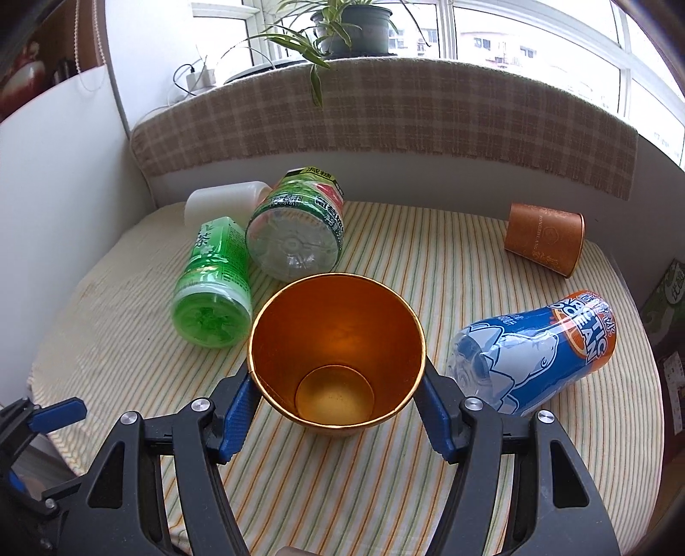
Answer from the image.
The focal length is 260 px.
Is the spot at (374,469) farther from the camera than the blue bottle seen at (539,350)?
Yes.
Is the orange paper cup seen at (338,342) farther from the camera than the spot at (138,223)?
No.
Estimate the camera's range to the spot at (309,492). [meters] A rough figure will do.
0.12m.
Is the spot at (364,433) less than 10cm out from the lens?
No.
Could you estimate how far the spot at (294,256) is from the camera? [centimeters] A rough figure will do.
22cm.
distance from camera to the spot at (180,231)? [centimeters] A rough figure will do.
35cm.
